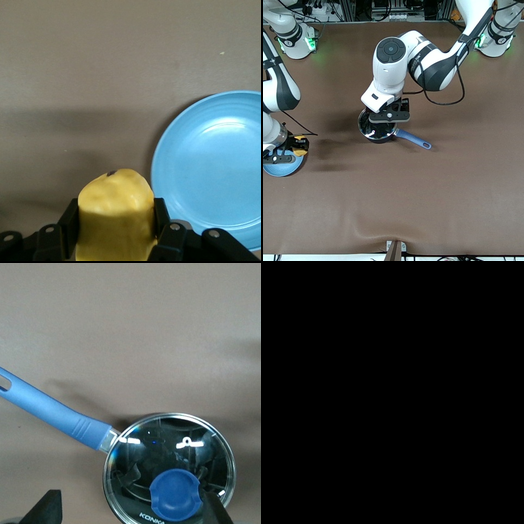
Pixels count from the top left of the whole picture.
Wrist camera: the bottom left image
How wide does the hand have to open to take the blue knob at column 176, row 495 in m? Something like 0.054 m.
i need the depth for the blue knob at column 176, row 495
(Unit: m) About 0.270 m.
